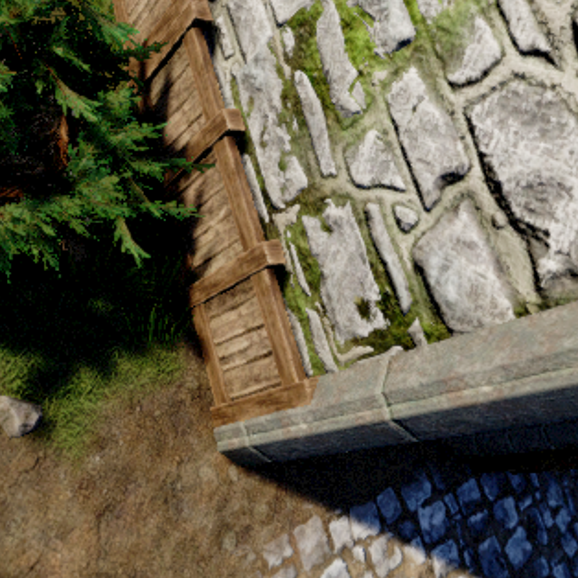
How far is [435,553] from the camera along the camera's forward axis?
5643 mm

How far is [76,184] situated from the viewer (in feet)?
11.9

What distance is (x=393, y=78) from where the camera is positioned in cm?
320

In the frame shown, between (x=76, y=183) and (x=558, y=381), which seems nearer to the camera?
(x=558, y=381)

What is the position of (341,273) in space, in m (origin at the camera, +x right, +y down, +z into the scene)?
(0.32, -0.12, 3.70)

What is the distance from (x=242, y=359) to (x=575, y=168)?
2596 mm

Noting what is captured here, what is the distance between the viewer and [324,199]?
3.72 m

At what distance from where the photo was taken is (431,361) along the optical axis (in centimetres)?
311

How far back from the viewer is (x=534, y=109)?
266 centimetres

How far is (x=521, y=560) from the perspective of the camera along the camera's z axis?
6.35 m

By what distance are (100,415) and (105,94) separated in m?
2.18

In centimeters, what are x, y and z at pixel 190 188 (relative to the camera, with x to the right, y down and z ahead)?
(-78, -81, 458)

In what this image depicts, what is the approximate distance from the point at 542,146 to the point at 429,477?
13.2 feet

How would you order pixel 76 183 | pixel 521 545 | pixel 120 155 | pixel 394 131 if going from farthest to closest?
1. pixel 521 545
2. pixel 120 155
3. pixel 76 183
4. pixel 394 131

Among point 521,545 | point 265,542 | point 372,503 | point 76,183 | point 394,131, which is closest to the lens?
point 394,131

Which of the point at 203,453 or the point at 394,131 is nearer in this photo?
the point at 394,131

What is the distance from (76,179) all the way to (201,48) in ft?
4.72

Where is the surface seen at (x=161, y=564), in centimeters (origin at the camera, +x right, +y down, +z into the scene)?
(-85, 178, 408)

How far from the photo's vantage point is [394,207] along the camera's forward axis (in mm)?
3326

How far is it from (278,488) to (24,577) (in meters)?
1.91

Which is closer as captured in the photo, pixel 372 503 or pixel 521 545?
pixel 372 503

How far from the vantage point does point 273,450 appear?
13.7ft

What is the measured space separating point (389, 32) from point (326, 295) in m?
1.64
